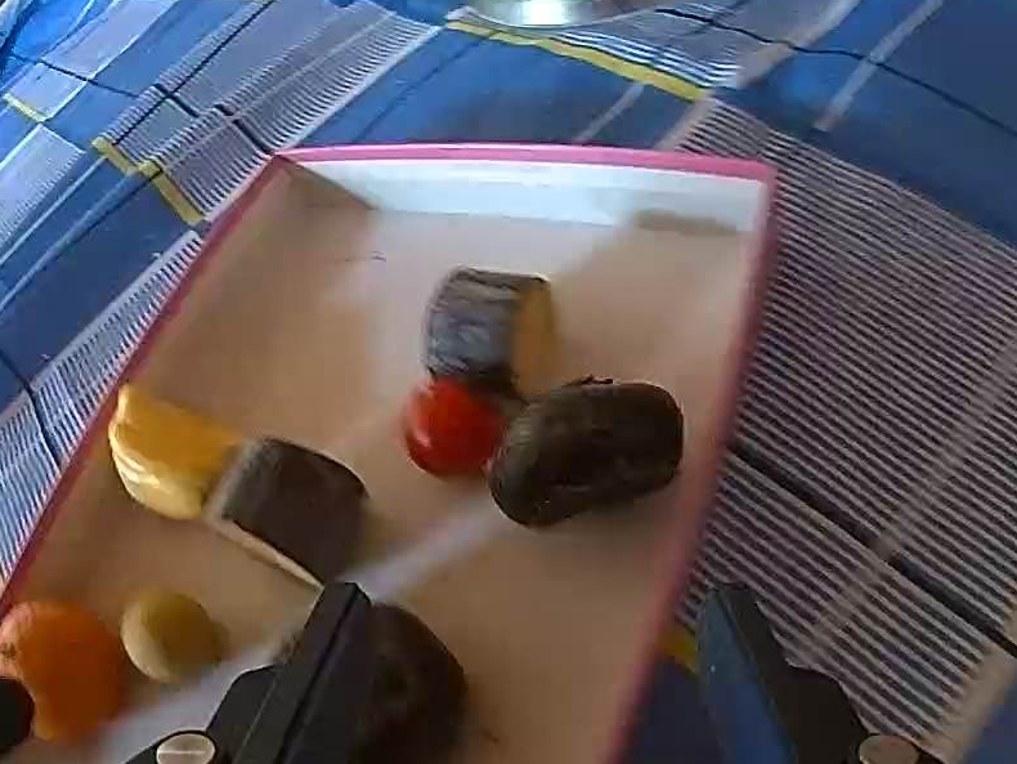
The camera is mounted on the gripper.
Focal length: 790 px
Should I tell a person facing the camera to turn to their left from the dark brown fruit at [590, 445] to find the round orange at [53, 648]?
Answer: no
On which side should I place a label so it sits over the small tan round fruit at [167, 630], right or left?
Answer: left
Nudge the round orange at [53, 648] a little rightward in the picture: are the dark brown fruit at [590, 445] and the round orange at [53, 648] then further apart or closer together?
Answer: closer together
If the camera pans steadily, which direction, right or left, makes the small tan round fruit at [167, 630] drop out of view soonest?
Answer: right
